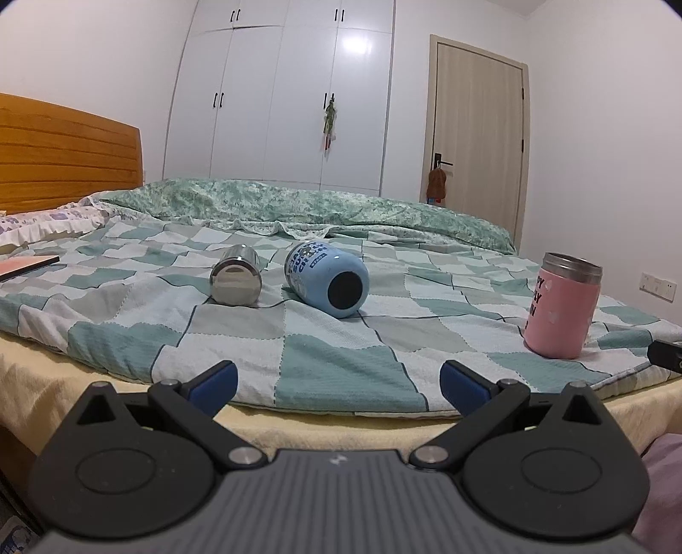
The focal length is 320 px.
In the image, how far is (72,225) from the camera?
0.75 metres

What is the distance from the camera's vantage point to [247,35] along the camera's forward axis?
6.244 ft

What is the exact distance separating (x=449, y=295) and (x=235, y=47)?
2.59 metres

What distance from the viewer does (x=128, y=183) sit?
1619mm

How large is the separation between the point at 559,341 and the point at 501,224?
235.9cm

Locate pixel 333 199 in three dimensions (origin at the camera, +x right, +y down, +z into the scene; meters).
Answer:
(-0.026, -0.322, 1.183)

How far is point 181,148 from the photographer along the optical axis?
213.6 cm

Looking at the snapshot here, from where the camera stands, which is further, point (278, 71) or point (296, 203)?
point (278, 71)

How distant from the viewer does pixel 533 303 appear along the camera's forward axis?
0.32 m

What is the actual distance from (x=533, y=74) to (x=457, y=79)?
30.96 inches

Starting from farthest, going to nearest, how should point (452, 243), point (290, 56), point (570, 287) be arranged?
point (290, 56) → point (452, 243) → point (570, 287)

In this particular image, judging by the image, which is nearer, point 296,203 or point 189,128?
point 296,203

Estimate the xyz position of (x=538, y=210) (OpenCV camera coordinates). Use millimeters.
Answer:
(1564, -584, 2126)

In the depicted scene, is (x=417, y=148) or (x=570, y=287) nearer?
(x=570, y=287)

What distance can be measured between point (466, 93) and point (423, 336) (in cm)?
250.3

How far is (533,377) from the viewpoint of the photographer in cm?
23.7

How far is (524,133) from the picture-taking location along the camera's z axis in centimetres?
213.2

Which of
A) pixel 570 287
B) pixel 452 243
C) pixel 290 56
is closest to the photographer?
pixel 570 287

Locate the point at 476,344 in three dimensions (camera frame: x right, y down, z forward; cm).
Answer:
(14.8, 6.5, 32.2)

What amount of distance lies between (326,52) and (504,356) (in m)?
2.52

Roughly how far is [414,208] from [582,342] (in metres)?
0.96

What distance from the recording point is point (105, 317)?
0.28 metres

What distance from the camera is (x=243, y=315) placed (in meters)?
0.33
